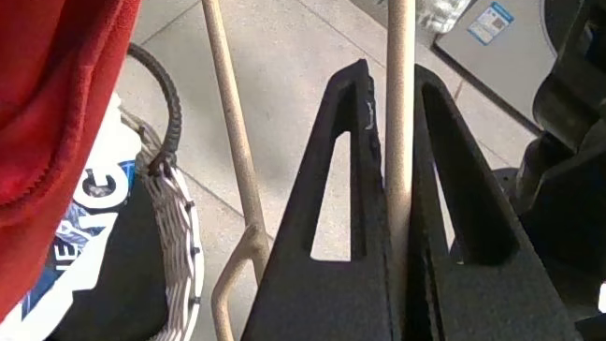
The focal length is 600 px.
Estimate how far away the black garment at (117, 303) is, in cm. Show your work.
Physical span: about 6.7 cm
Edges: (92, 289), (160, 328)
Span in the image = sqrt((160 - 92)^2 + (328 - 289)^2) = 78 px
Distance from the camera = focal length * physical span / span in the image = 600 * 6.7 / 78 = 51.5 cm
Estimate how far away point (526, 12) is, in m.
1.49
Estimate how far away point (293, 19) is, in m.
1.38
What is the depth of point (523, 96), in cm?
157.9
